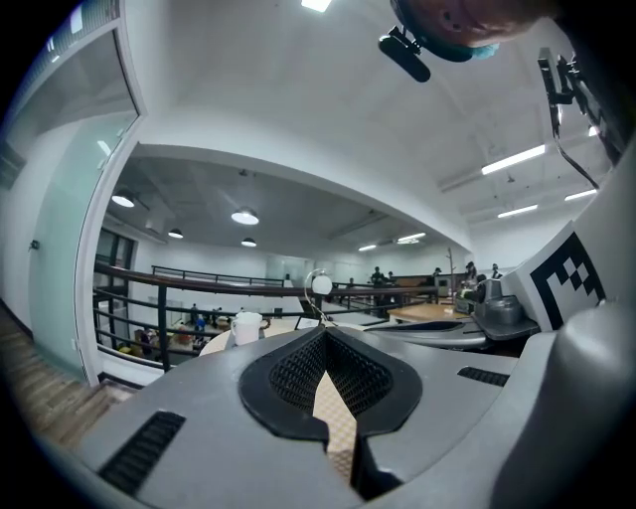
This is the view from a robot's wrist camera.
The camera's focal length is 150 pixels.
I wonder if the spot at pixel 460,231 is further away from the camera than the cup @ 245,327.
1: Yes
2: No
1
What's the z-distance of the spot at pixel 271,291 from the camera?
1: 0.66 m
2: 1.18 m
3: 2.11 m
2
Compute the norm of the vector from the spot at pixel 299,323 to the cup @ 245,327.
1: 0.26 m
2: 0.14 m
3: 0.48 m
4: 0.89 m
3
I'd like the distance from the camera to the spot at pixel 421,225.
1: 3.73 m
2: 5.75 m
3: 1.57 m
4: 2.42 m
4
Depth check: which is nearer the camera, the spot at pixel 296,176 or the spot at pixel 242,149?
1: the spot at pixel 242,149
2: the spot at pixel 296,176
1
